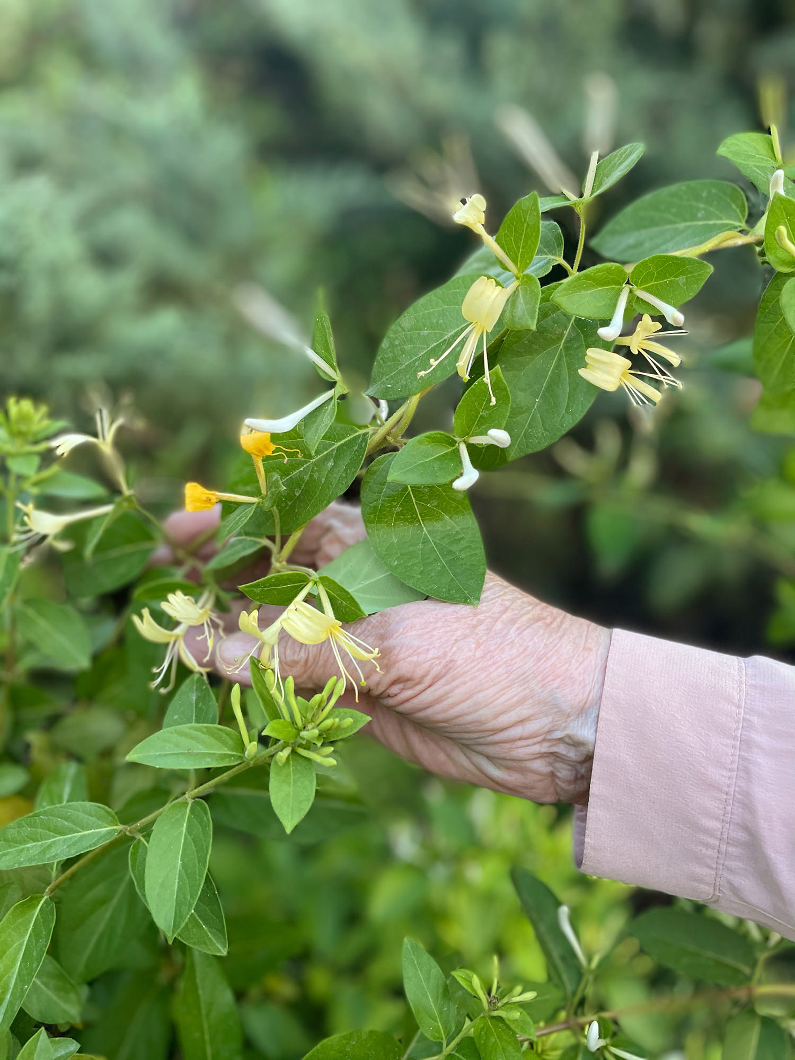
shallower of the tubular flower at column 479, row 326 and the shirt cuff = The tubular flower
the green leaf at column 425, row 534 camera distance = 0.402 meters
